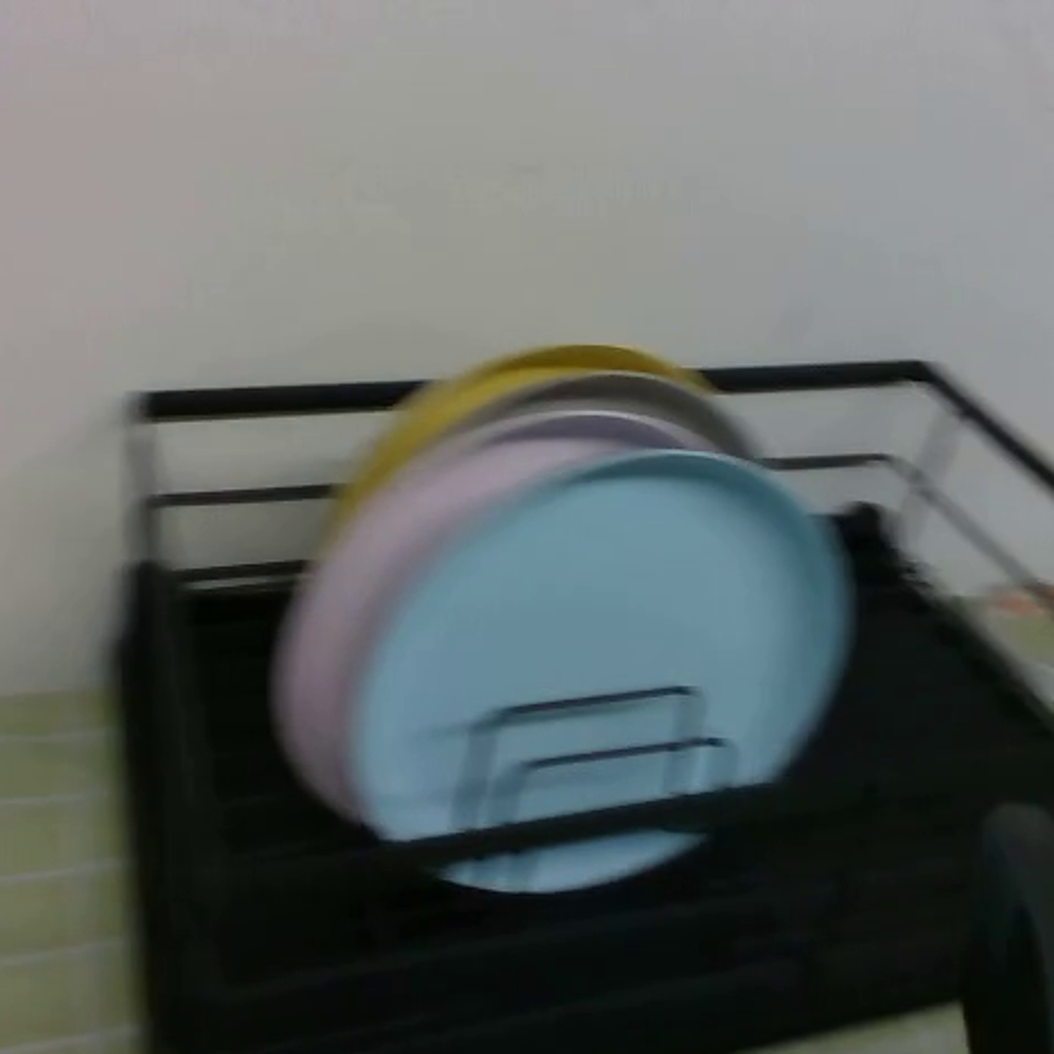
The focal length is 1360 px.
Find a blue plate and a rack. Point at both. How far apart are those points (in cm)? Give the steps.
Blue plate: at (662, 576), depth ≈ 52.8 cm
Rack: at (312, 958), depth ≈ 50.6 cm
Gap in the image plane ≈ 19.3 cm
Depth gap = 52.8 - 50.6 = 2.2 cm
Straight-line distance = √(gap in the image plane² + depth gap²) = √(19.3² + 2.2²) = 19.4 cm
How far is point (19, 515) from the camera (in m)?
0.604
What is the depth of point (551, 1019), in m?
0.471
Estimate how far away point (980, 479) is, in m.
0.788
